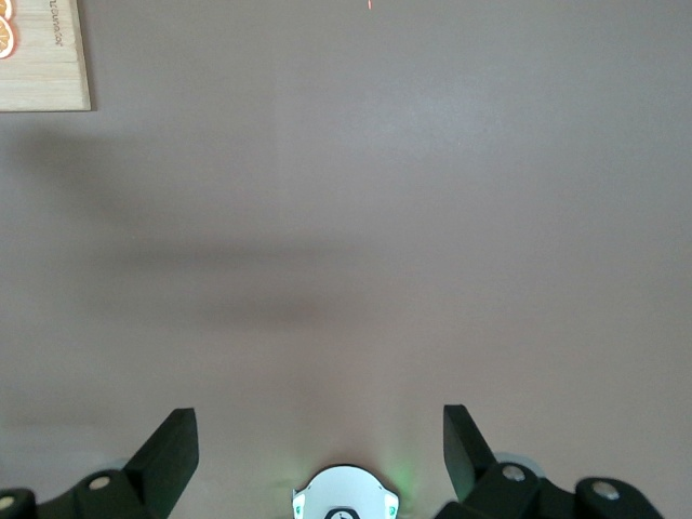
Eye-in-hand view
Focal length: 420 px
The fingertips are 19.5 in off the work surface.
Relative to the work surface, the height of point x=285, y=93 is 0.0 in.
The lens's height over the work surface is 25.3 in.
